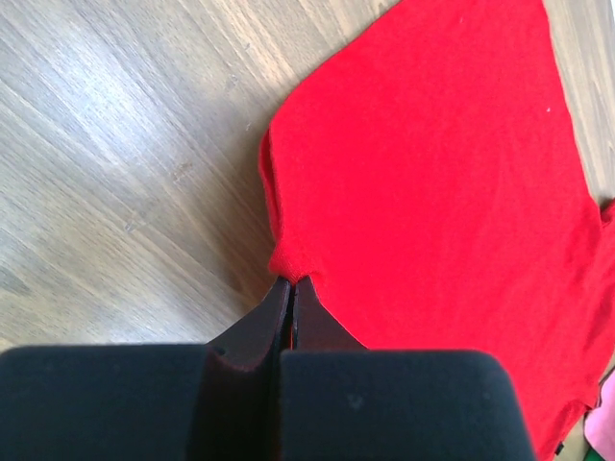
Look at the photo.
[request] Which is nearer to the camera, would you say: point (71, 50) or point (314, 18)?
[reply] point (71, 50)
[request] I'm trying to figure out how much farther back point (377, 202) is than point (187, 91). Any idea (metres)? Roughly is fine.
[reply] approx. 0.08 metres
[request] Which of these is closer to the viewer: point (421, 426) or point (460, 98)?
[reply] point (421, 426)
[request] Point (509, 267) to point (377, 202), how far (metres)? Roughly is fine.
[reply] approx. 0.20 metres
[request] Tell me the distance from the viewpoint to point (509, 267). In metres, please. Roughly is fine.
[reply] approx. 0.40 metres
